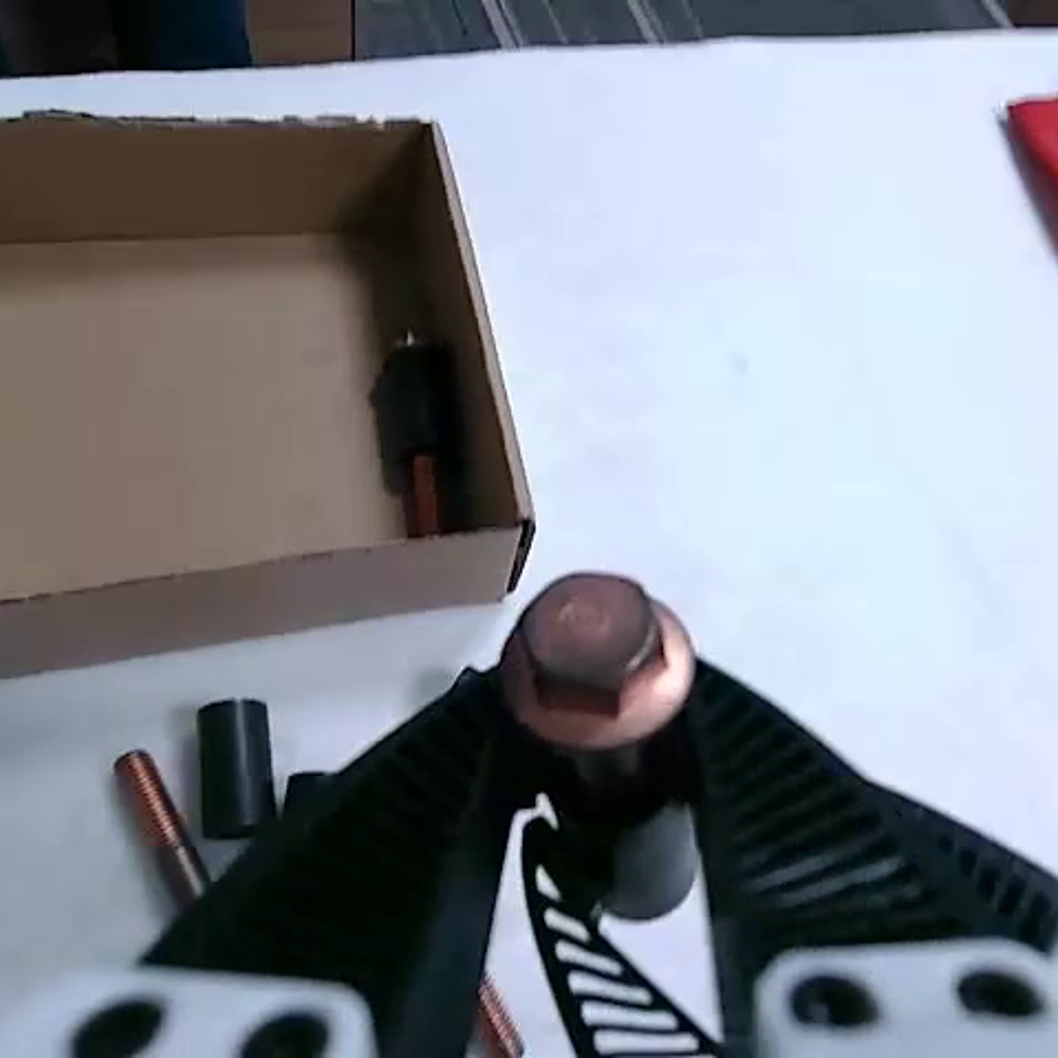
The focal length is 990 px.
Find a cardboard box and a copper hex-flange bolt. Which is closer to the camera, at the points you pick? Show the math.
Cardboard box: pixel (162, 307), depth ≈ 32.9 cm
Copper hex-flange bolt: pixel (598, 655), depth ≈ 10.9 cm
Comparison: 10.9 < 32.9
Closer to the camera: copper hex-flange bolt
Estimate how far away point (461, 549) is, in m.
0.268
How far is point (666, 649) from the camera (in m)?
0.113
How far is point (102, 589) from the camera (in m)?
0.237
